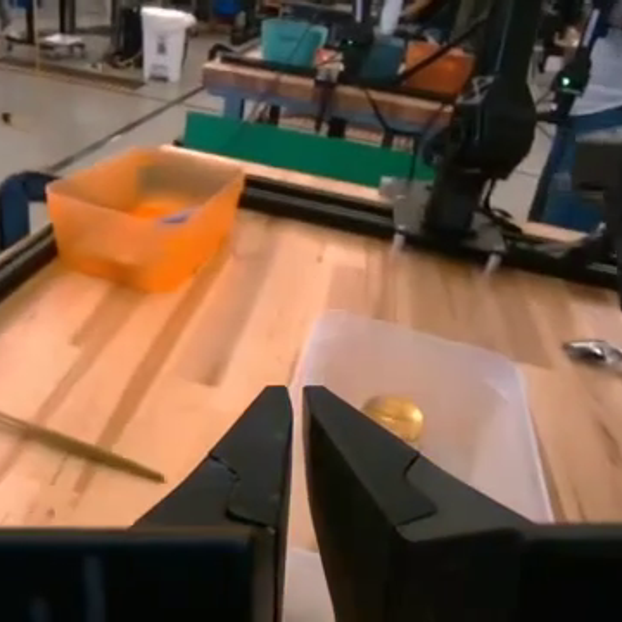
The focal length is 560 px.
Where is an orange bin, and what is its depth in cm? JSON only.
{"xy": [149, 223], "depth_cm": 44.4}
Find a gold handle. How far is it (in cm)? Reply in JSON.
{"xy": [57, 439], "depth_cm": 32.1}
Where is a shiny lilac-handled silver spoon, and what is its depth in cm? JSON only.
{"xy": [591, 351], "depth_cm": 49.3}
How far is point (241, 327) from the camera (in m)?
0.453
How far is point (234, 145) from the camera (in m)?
1.638
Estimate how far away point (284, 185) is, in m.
0.703
